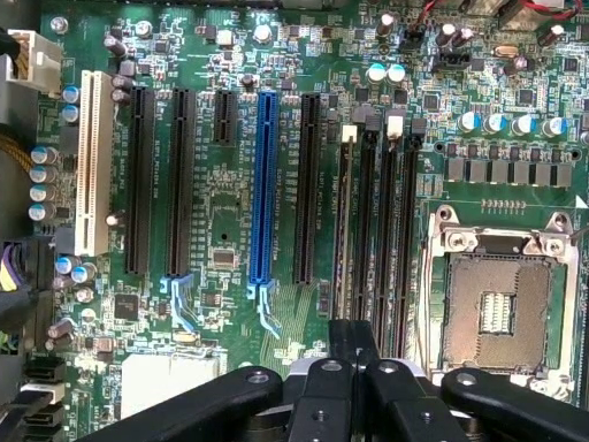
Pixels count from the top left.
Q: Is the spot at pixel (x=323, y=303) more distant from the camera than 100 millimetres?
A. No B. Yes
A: B
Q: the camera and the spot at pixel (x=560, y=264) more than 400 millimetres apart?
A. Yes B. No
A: B
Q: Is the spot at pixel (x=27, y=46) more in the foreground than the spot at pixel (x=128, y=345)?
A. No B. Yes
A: B
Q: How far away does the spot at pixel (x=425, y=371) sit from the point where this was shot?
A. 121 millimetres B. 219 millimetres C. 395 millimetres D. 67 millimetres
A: B
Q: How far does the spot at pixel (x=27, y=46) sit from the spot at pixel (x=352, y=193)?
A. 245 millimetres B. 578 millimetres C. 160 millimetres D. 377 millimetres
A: C
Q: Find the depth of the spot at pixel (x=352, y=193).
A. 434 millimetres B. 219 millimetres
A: B
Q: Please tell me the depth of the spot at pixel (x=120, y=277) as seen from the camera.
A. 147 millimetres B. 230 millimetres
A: B
